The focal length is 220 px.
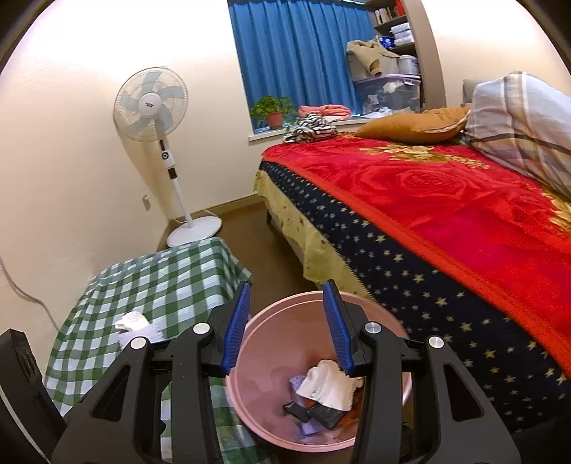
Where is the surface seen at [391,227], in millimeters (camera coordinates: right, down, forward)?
(137, -9, 259)

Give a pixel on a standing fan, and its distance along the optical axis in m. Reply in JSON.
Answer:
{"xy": [156, 106], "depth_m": 0.856}

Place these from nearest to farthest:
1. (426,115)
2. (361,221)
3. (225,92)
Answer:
(361,221) → (426,115) → (225,92)

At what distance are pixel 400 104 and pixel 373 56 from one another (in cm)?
57.8

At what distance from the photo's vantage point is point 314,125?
2.743 feet

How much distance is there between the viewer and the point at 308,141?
87.0 cm

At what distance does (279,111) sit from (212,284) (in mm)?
1620

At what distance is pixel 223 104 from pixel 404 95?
5.510 feet

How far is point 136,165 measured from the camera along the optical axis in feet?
3.523

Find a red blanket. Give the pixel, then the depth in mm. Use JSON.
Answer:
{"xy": [445, 199], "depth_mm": 253}

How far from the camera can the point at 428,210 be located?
0.249 meters

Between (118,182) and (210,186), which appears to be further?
(210,186)

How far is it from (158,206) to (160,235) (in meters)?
0.234

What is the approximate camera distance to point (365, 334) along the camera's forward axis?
0.072m

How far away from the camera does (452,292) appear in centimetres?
16.3

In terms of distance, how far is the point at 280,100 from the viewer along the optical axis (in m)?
1.628

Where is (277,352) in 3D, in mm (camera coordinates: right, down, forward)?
(-13, 208, 349)

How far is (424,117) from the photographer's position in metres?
0.593

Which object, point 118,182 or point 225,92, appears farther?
point 225,92
